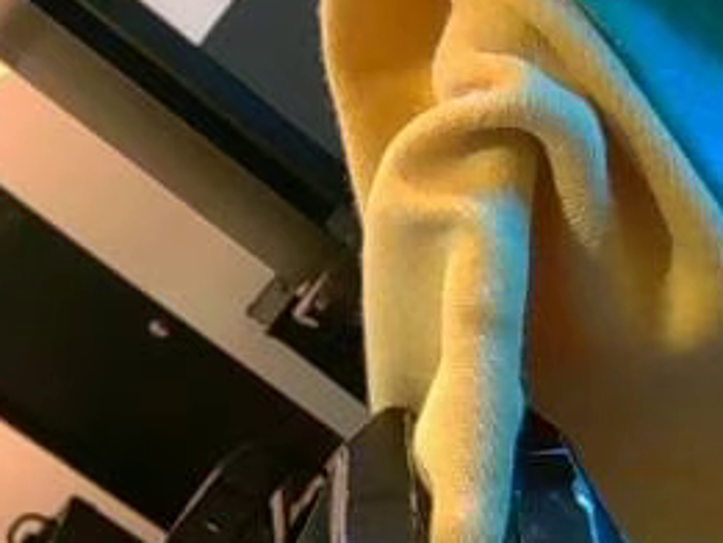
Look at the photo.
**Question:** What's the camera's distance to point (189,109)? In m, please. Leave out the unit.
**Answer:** 1.029

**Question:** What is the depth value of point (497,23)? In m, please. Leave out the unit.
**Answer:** 0.091

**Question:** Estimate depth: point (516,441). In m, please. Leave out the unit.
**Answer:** 0.084

